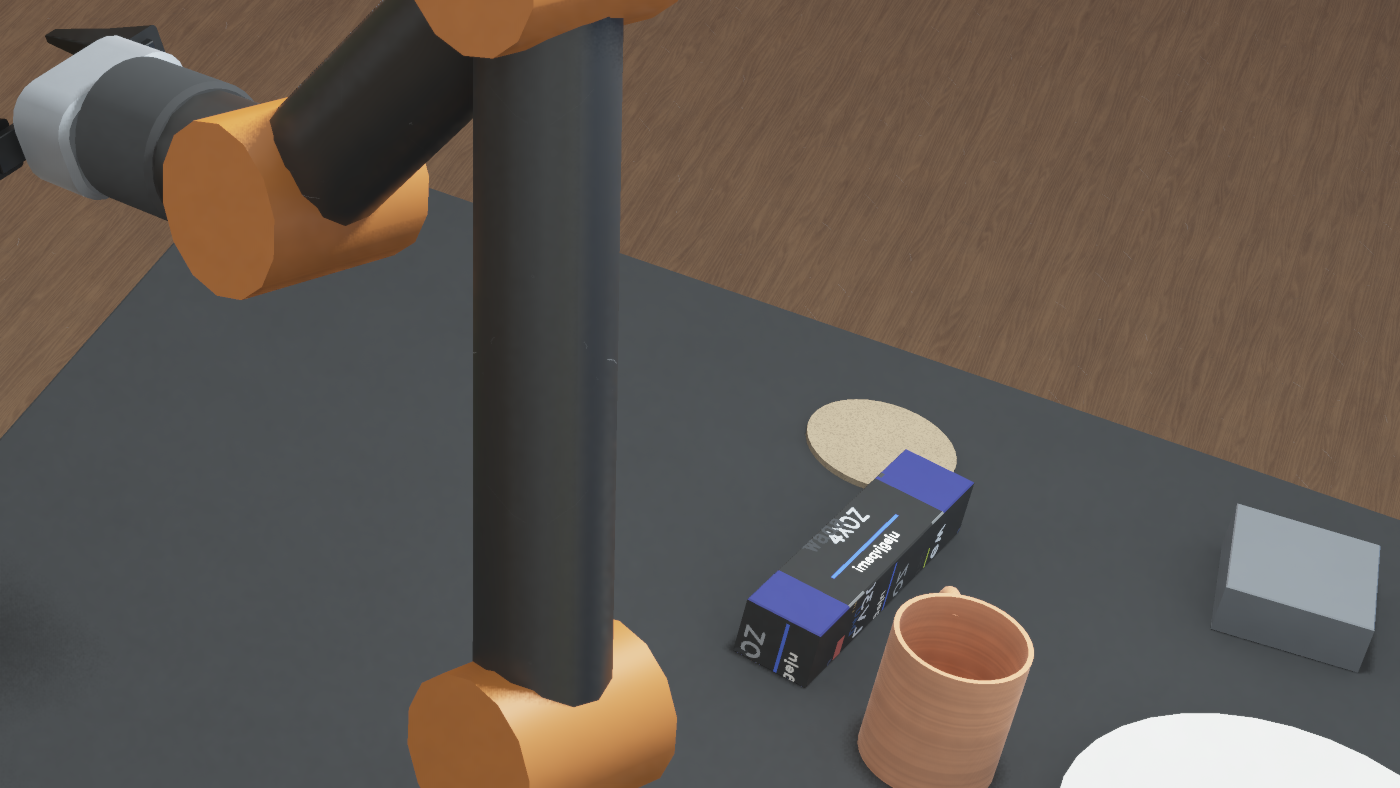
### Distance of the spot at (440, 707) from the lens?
That's 1.70 m.

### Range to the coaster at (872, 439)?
The depth is 2.22 m.

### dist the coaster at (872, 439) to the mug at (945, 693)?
Just about 0.34 m.

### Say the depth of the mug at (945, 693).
Approximately 1.91 m.

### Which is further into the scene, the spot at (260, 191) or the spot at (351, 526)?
The spot at (351, 526), I'd say.

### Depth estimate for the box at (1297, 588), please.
The camera is 2.13 m from the box at (1297, 588).

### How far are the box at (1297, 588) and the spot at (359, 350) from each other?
Roughly 0.58 m.

